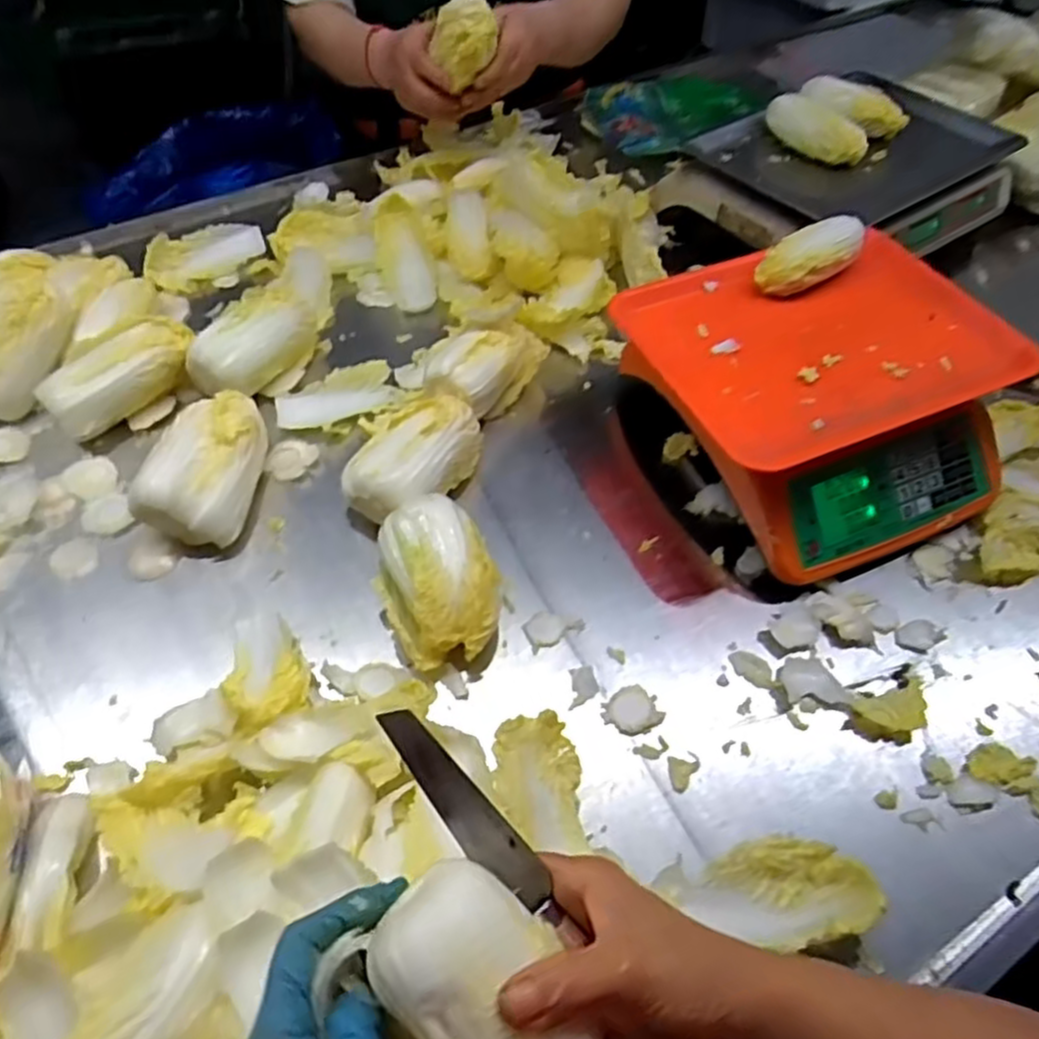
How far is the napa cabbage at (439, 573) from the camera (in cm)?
56.7
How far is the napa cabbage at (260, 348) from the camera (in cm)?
71.1
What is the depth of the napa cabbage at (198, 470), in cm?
63.0
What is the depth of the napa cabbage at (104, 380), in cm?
67.6
